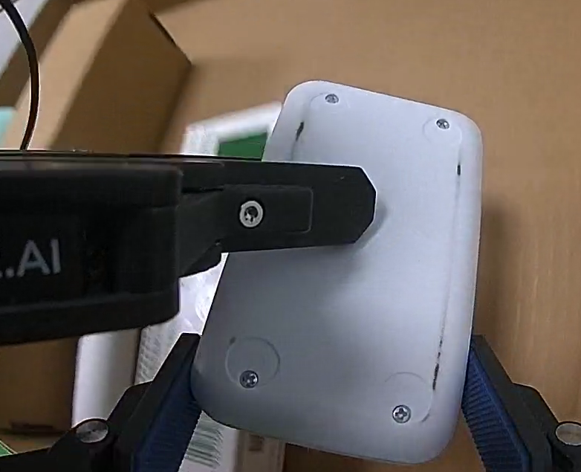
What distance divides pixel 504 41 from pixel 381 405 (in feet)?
0.664

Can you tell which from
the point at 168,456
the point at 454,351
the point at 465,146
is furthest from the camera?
the point at 465,146

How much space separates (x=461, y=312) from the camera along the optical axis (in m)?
0.114

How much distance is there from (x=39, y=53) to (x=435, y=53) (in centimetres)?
33.8

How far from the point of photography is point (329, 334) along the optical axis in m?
0.115

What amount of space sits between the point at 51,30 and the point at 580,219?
17.17 inches

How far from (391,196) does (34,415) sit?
0.216 meters

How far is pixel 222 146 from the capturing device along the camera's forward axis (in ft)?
0.713

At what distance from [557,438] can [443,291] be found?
5.3 centimetres

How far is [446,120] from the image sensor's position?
140 mm

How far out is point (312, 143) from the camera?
5.50 inches

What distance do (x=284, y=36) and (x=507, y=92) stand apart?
15.3 centimetres

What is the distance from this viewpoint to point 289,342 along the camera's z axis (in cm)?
11.4

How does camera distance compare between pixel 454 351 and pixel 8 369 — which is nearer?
pixel 454 351

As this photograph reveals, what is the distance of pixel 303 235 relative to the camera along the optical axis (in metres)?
0.106

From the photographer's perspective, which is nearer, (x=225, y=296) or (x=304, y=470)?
(x=225, y=296)

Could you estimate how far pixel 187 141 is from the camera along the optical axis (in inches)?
9.11

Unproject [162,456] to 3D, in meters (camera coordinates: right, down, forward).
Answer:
(-0.028, 0.046, 0.085)

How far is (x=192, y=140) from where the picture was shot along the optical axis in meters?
0.230

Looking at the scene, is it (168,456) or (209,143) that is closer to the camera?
(168,456)

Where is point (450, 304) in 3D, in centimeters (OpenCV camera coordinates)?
(4.2, 1.9, 11.5)

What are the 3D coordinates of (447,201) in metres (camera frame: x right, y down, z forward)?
(0.046, -0.010, 0.129)

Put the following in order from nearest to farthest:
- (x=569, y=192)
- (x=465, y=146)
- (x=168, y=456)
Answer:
(x=168, y=456), (x=465, y=146), (x=569, y=192)
